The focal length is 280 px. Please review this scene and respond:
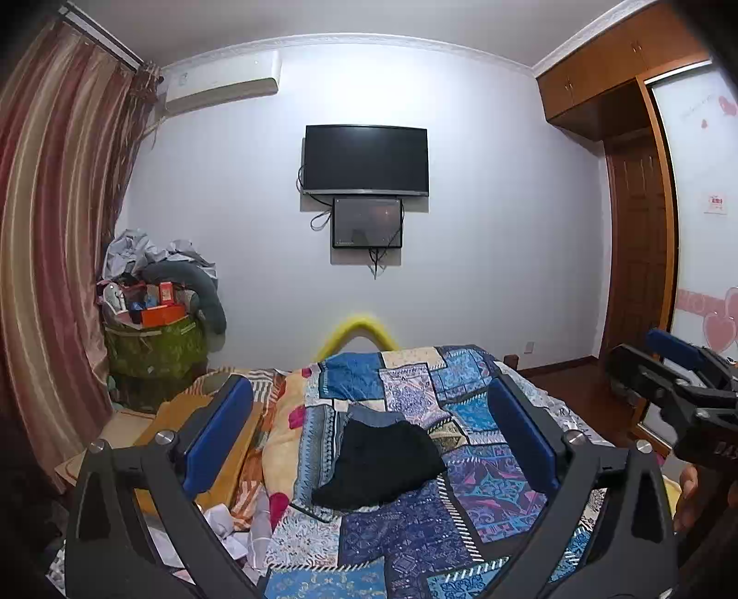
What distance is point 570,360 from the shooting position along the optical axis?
6.647ft

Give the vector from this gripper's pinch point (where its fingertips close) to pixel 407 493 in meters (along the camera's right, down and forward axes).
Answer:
(0.070, 0.335, 0.310)

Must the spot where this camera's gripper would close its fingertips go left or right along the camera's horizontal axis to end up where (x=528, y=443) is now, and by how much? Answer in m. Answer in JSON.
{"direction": "right", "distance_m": 0.055}

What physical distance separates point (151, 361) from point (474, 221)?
6.915ft

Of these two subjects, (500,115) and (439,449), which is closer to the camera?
(439,449)

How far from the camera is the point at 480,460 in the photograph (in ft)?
1.604

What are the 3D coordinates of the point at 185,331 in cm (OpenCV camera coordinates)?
(-103.9, 18.9, 134.2)

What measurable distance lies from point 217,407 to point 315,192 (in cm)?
158.6

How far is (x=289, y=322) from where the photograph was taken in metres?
1.696

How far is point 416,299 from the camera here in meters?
1.757

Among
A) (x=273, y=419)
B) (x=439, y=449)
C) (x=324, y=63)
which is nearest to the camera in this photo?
(x=439, y=449)

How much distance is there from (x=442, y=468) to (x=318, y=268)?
1.375m

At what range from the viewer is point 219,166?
1483 millimetres

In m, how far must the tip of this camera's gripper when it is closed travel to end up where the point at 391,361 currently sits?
0.879

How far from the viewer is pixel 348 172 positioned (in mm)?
1517

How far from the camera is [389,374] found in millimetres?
923

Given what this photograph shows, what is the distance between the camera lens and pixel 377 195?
1.575 metres

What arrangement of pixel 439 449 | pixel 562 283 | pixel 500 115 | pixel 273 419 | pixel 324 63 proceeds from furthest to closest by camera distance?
pixel 562 283, pixel 500 115, pixel 324 63, pixel 273 419, pixel 439 449

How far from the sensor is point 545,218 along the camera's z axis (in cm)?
176.5

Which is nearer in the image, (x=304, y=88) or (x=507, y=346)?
(x=304, y=88)

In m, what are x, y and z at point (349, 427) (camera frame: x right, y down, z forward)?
(-0.051, 0.315, 0.639)

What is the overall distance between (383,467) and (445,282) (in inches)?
55.23

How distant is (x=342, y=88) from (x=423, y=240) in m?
1.145

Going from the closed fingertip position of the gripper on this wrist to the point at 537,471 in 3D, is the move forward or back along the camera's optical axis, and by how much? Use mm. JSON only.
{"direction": "back", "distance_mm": 61}

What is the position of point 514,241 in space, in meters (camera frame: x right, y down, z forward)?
(0.989, -0.388, 1.765)

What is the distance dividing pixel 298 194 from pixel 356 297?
0.714 m

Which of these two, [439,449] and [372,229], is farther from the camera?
[372,229]
